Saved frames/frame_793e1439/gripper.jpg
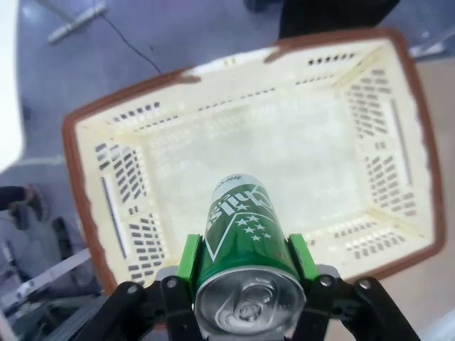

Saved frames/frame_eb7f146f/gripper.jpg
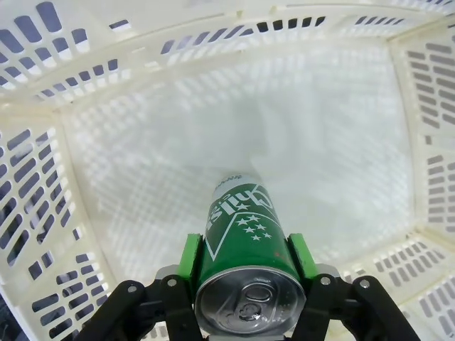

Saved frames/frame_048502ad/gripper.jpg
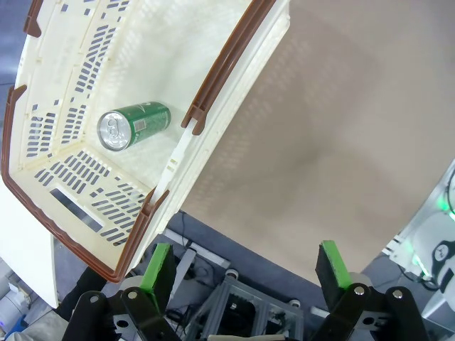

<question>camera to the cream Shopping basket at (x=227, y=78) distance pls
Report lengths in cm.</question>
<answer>I'd estimate 17.7 centimeters.</answer>
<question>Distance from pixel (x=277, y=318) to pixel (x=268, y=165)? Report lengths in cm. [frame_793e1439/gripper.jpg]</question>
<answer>Estimated: 33.1 centimeters.</answer>
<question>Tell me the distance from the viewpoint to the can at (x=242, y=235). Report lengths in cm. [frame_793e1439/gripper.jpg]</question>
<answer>Its depth is about 11.7 centimeters.</answer>
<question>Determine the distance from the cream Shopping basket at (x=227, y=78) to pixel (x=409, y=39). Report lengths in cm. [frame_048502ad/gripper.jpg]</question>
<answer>The distance is about 32.2 centimeters.</answer>
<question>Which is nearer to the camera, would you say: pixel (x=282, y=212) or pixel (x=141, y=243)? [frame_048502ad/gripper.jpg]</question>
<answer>Pixel (x=141, y=243), I think.</answer>
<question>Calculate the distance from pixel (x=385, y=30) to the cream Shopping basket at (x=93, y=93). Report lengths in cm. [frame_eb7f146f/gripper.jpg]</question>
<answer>Looks like 28.2 centimeters.</answer>
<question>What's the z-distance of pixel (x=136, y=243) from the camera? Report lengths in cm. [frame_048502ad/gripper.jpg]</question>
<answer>Pixel (x=136, y=243) sits about 25.5 centimeters away.</answer>
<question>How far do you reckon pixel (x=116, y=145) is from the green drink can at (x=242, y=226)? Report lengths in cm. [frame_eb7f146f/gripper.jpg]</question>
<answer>Close to 14.9 centimeters.</answer>
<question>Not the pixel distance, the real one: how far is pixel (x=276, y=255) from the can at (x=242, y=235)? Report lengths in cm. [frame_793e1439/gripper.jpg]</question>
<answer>approx 1.9 centimeters</answer>
